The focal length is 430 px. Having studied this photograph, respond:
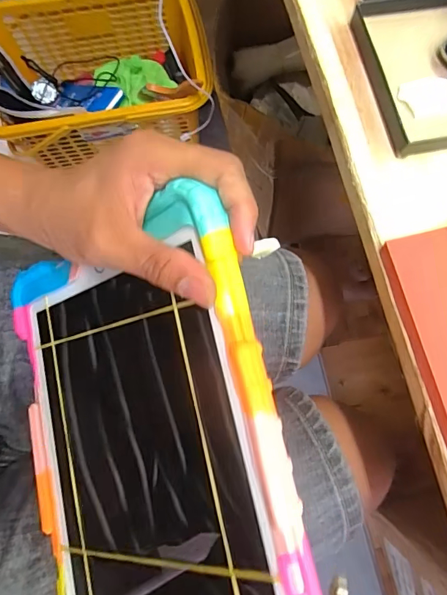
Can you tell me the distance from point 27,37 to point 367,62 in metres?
0.733

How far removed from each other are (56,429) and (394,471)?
560 mm

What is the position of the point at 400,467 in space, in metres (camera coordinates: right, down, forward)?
(0.280, 0.262, 0.686)

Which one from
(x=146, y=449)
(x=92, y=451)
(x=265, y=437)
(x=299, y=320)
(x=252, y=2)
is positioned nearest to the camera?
(x=265, y=437)

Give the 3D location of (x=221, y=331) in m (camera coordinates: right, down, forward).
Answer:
(0.000, 0.015, 0.211)

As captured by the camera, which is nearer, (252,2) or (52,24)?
(252,2)

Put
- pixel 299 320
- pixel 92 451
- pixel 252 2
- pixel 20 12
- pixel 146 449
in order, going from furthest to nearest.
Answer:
pixel 20 12 → pixel 252 2 → pixel 146 449 → pixel 92 451 → pixel 299 320

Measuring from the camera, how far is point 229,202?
0.686 ft

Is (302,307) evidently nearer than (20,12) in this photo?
Yes

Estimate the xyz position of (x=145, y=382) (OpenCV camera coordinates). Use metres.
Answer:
(-0.077, 0.083, 0.459)

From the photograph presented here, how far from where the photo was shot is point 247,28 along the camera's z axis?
0.676m

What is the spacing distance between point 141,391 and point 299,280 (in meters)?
0.225

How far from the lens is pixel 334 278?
2.538 ft

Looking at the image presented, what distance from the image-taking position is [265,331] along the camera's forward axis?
31.1 cm

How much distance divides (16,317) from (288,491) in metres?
0.221

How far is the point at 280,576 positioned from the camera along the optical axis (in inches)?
7.89

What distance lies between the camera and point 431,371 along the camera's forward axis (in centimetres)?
19.8

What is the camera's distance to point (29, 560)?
311 mm

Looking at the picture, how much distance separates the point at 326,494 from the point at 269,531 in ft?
0.370

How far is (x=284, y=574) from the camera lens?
0.653 ft

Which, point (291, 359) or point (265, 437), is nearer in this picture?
point (265, 437)

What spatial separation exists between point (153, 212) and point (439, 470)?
19.1 centimetres

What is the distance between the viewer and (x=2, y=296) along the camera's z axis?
332 millimetres
